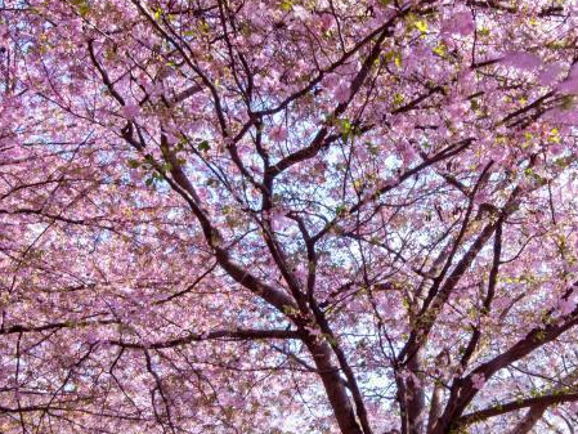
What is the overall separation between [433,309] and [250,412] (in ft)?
11.2

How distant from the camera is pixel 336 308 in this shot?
716cm

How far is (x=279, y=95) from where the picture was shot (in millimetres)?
6122

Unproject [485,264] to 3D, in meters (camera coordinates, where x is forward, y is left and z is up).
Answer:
(8.22, -2.39, -0.58)

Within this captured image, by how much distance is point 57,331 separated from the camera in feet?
25.6

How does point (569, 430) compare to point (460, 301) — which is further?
point (569, 430)

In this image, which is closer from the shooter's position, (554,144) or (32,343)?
(554,144)

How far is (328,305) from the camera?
722cm

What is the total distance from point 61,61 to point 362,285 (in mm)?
3431

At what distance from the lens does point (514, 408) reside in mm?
6995

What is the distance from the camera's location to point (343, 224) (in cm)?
663

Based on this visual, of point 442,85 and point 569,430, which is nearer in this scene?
point 442,85

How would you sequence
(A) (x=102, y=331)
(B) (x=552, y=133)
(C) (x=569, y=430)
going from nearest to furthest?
(B) (x=552, y=133) → (A) (x=102, y=331) → (C) (x=569, y=430)

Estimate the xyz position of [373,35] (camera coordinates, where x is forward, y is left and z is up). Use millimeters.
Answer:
(4174, -521, 1110)

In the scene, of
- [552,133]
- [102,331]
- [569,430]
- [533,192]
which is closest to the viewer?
[552,133]

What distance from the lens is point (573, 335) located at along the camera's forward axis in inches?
353

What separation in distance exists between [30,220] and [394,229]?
3887 mm

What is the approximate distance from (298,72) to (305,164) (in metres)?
1.67

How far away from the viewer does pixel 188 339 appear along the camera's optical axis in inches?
288

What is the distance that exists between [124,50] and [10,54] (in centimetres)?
175

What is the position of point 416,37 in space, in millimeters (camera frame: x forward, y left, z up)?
(4313, -811, 1139)

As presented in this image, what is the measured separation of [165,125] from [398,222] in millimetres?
3157

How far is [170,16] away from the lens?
4.90 meters
